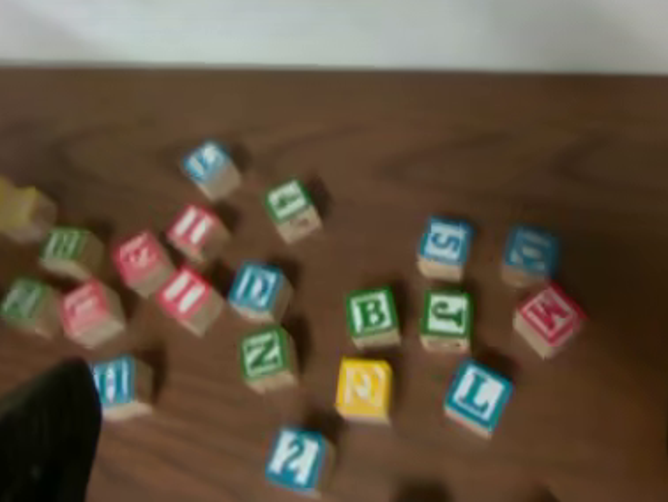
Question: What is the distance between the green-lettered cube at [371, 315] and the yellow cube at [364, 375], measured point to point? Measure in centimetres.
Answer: The distance is about 4 cm.

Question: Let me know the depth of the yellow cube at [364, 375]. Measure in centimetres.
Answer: The camera is 35 cm from the yellow cube at [364, 375].

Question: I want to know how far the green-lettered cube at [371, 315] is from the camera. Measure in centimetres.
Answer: Looks like 36 cm.

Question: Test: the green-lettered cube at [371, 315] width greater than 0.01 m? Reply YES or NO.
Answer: YES

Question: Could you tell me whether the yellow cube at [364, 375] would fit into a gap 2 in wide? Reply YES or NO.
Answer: YES

